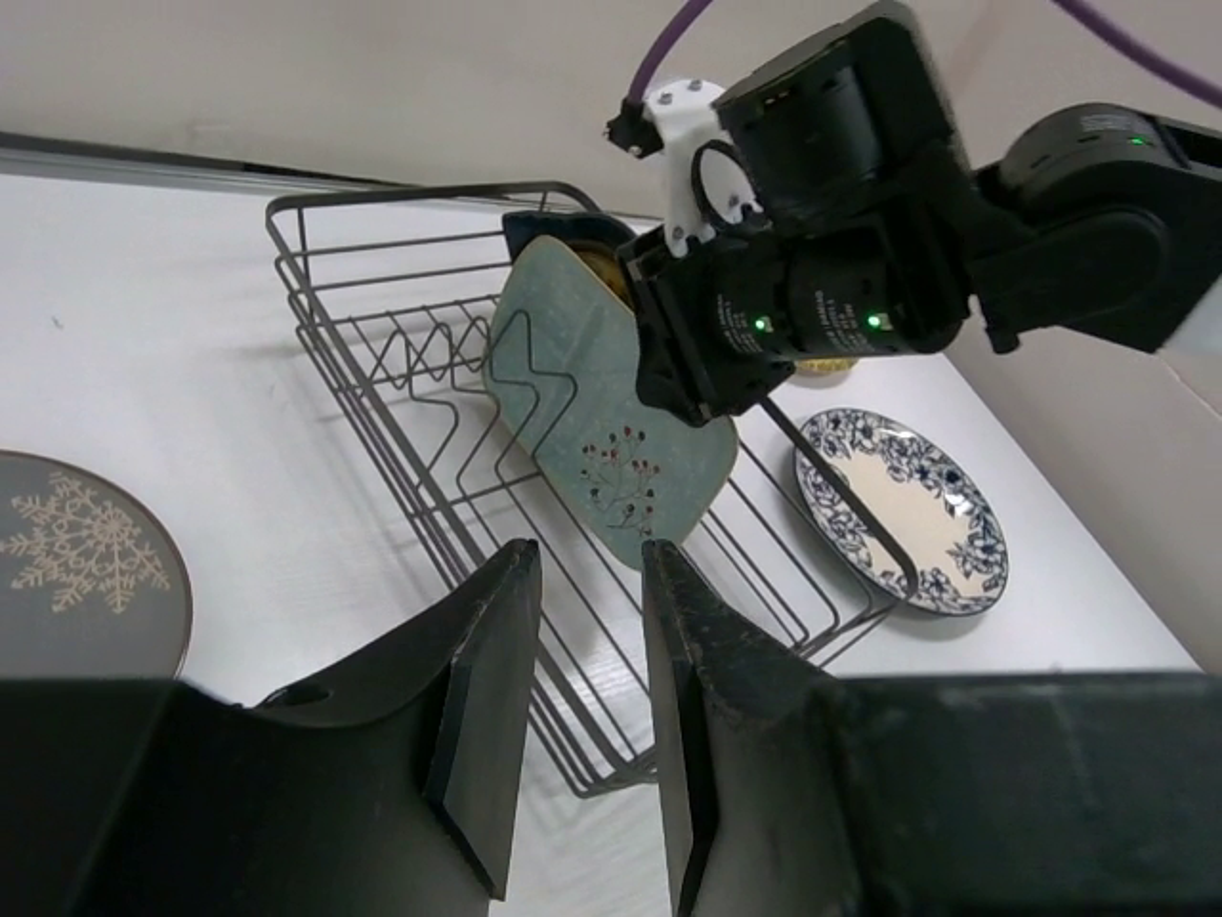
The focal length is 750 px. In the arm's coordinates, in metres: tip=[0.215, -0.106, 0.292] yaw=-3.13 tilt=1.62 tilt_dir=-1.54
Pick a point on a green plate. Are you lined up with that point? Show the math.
Green plate: at (602, 421)
Spot straight below the gripper: (388, 883)
Offset right in the image ~ 0.073 m
Offset up in the image ~ 0.250 m
Image right, in the arm's axes = (cos(yaw), sin(yaw)) = (cos(-3.13), sin(-3.13)) = (-1.000, -0.012)
Image up, in the arm's axes = (-sin(yaw), cos(yaw)) = (0.012, -1.000)
Move = offset right * image right + offset up * image up = 0.073 * (-1.000, -0.012) + 0.250 * (0.012, -1.000) = (-0.070, -0.251) m
Target = tip + move = (0.215, -0.106) + (-0.070, -0.251) = (0.145, -0.357) m
Distance to move = sqrt((-0.070)**2 + (-0.251)**2) = 0.261 m
Lined up (within 0.02 m)? 0.261 >= 0.02, so no
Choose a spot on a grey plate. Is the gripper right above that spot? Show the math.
Grey plate: at (77, 574)
Spot straight below the gripper: (388, 883)
Offset right in the image ~ -0.182 m
Offset up in the image ~ 0.124 m
Image right, in the arm's axes = (cos(yaw), sin(yaw)) = (cos(-3.13), sin(-3.13)) = (-1.000, -0.012)
Image up, in the arm's axes = (-sin(yaw), cos(yaw)) = (0.012, -1.000)
Move = offset right * image right + offset up * image up = -0.182 * (-1.000, -0.012) + 0.124 * (0.012, -1.000) = (0.183, -0.122) m
Target = tip + move = (0.215, -0.106) + (0.183, -0.122) = (0.398, -0.228) m
Distance to move = sqrt(0.183**2 + (-0.122)**2) = 0.220 m
Lined up (within 0.02 m)? 0.220 >= 0.02, so no
